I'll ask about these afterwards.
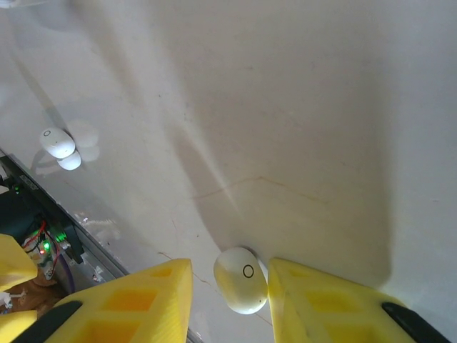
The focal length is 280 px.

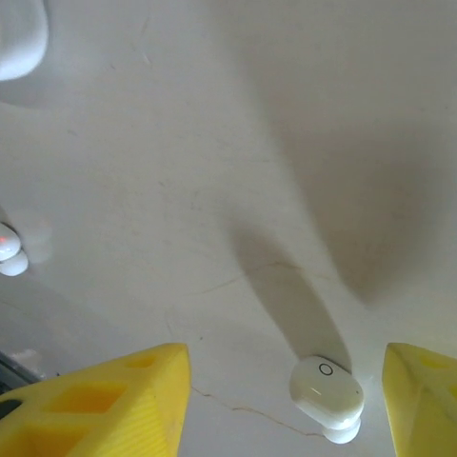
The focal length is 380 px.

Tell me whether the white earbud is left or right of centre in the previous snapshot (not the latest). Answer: left
